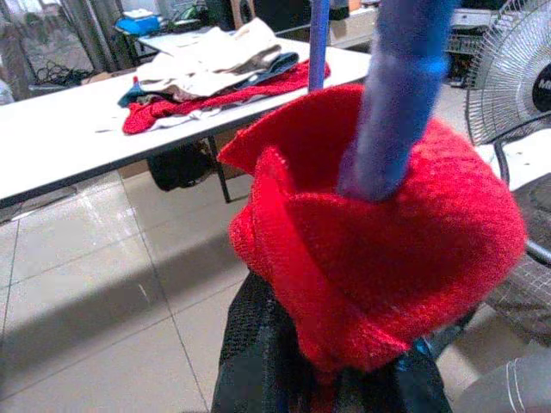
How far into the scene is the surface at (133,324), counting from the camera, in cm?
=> 113.3cm
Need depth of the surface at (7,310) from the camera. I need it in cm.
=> 122.0cm
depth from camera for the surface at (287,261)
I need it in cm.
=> 5.6cm
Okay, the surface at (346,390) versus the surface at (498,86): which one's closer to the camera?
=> The surface at (346,390)
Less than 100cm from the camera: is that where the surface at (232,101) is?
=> Yes
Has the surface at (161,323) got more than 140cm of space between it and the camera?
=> No
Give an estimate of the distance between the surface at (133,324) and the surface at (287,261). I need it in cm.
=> 123.7cm
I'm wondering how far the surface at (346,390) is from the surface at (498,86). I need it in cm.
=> 73.3cm
